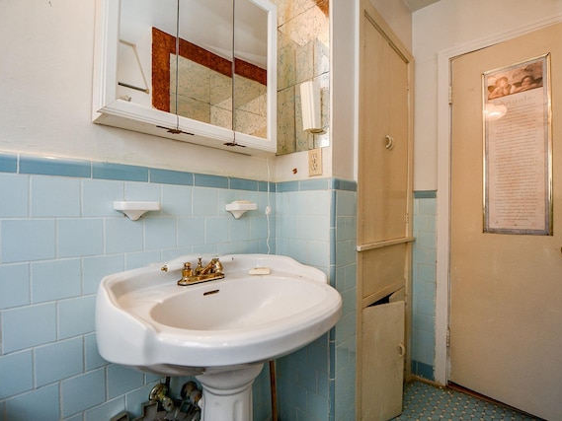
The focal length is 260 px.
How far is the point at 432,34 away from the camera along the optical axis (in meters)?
1.65

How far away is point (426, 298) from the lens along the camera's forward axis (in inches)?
64.6

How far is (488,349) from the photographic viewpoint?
143 centimetres

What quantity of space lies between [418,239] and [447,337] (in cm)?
62

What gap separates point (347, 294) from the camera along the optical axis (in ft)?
3.71

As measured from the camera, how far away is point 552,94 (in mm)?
1247

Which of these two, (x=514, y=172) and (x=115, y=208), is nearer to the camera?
(x=115, y=208)

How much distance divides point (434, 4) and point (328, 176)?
1539 millimetres

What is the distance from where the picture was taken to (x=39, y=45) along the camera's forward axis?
694 mm

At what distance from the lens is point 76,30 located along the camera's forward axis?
29.4 inches

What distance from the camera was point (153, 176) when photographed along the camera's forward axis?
2.89 feet

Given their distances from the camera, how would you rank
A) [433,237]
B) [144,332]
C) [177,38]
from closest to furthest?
[144,332], [177,38], [433,237]

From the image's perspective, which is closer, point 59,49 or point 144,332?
point 144,332

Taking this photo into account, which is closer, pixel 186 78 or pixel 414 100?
pixel 186 78

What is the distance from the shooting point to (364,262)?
1258mm

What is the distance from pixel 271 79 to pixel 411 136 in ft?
3.47

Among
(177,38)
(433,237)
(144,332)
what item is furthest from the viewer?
(433,237)

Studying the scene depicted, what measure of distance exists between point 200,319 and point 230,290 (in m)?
0.13

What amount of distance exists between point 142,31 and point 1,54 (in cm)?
34

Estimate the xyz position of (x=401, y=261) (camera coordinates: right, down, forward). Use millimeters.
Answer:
(761, 322, 1605)

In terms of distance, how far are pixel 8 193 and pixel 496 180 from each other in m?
2.00

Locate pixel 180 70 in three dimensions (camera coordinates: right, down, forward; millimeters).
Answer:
(-342, -480, 904)

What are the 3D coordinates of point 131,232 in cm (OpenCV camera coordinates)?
(-46, 7, 83)
